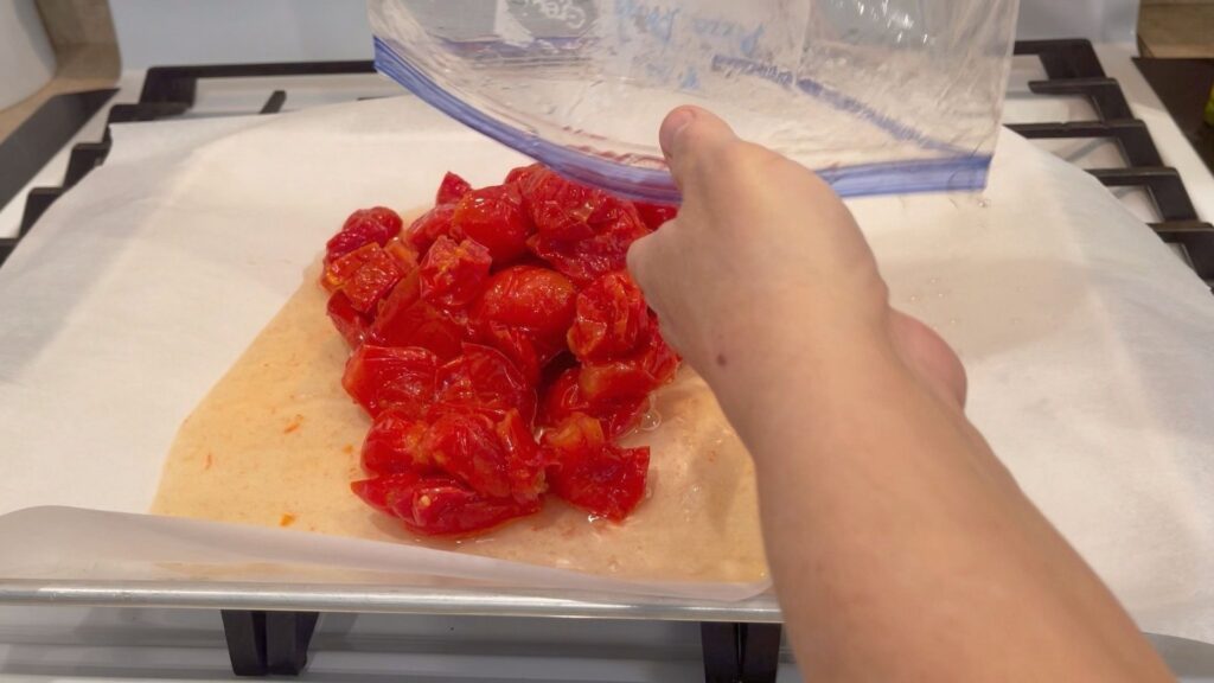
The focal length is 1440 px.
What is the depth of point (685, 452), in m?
0.603
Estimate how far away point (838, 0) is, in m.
0.619
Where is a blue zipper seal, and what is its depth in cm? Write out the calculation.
Position in the image: (657, 178)
Edge pixels: (375, 65), (982, 187)
Apparent size = √((982 − 375)² + (187 − 65)²) = 619 px
Actual size ≈ 25.0 cm
Depth = focal length × actual size / apparent size = 1440 × 25.0 / 619 = 58.2 cm
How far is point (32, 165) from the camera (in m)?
0.796
